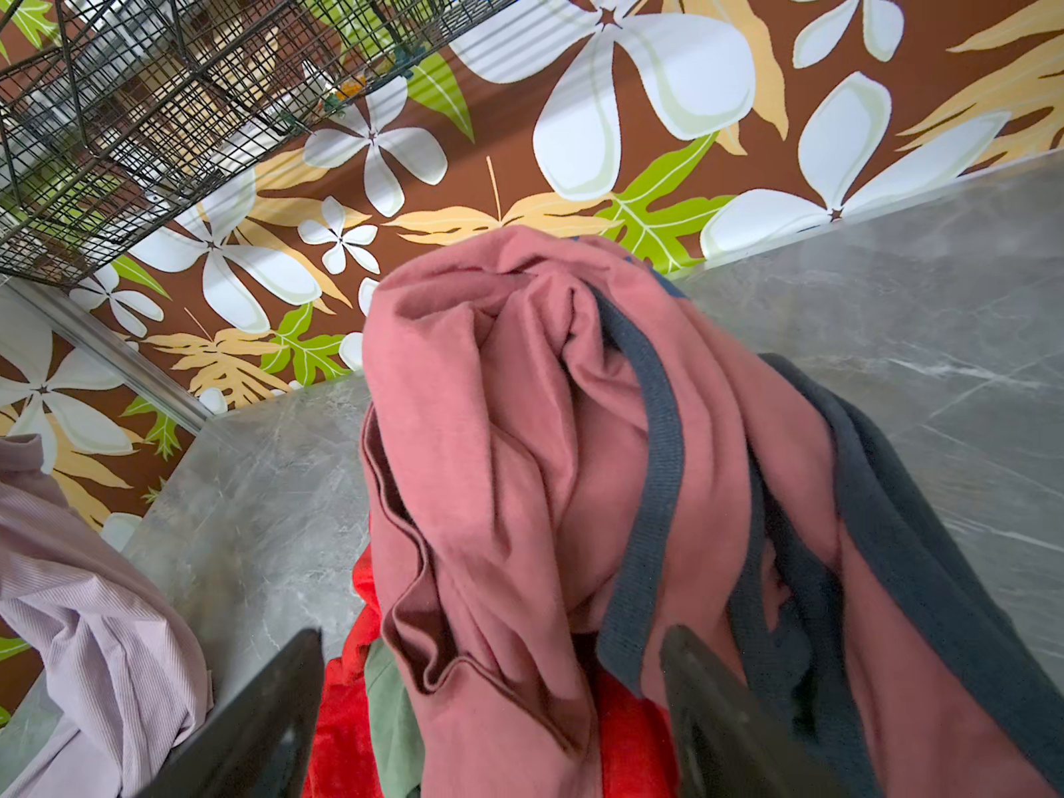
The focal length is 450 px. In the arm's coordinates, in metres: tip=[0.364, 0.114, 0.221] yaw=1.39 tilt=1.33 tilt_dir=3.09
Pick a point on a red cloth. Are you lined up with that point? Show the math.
Red cloth: pixel (340, 766)
Going straight down, the gripper lands at: (633, 769)
Offset right in the image ≈ -0.205 m
Offset up in the image ≈ 0.029 m
Image right, in the arm's axes = (cos(yaw), sin(yaw)) = (cos(1.39), sin(1.39)) = (0.180, 0.984)
Image up, in the arm's axes = (-sin(yaw), cos(yaw)) = (-0.984, 0.180)
Move = offset right × image right + offset up × image up = -0.205 × (0.180, 0.984) + 0.029 × (-0.984, 0.180) = (-0.065, -0.196) m
New position = tip + move = (0.364, 0.114) + (-0.065, -0.196) = (0.299, -0.082) m
Distance to move = √((-0.065)² + (-0.196)²) = 0.206 m
Lined up (within 0.02 m)? 0.206 ≥ 0.02, so no
